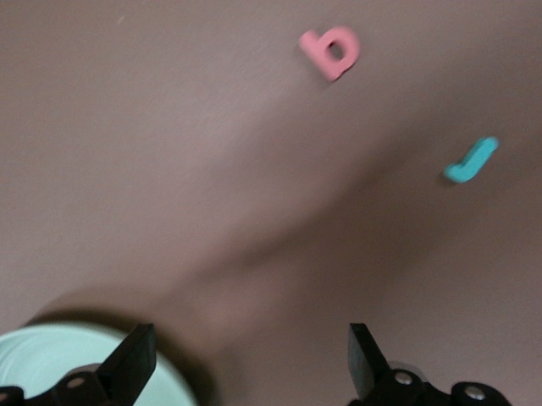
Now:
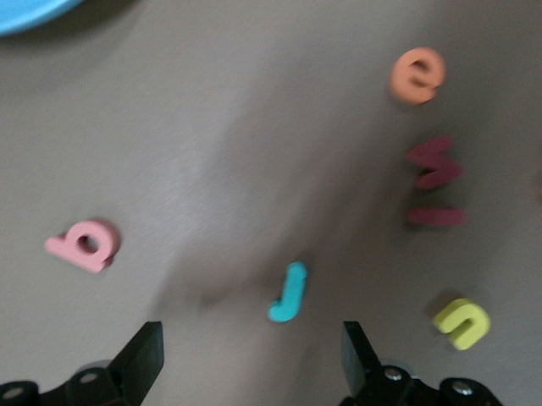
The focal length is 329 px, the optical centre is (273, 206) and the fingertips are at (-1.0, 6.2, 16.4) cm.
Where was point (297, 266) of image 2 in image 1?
[491, 139]
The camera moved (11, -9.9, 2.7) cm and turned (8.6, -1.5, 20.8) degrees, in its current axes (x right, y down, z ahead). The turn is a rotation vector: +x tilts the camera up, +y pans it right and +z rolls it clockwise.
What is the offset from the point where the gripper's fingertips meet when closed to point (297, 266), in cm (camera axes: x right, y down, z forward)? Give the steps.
Match in image 1: (491, 139)
Lens distortion: small
Corrected for the turn = (491, 139) rotated by (-8.6, 1.5, -20.8) degrees = (467, 115)
Parallax in x = 467 − 297 = 170 px
Pixels from centre = 467 − 273 = 194 px
Depth = (focal length × move right − pixels from centre × move ahead) / parallax = (329 × 11 − 194 × 2.7) / 170 = (3619 − 523.8) / 170 = 3095.2 / 170 = 18.2 cm
Right of the camera = (x − centre x) × depth / focal length = (297 − 273) × 18.2 / 329 = 1.3 cm
Down from the camera = (y − centre y) × depth / focal length = (266 − 206) × 18.2 / 329 = 3.3 cm
From the fingertips = (right, down, depth) − fingertips = (1.3, 3.3, 18.2) − (-1.0, 6.2, 16.4) = (2.3, -2.9, 1.8) cm
If I closed now, would that point be between the fingertips? no
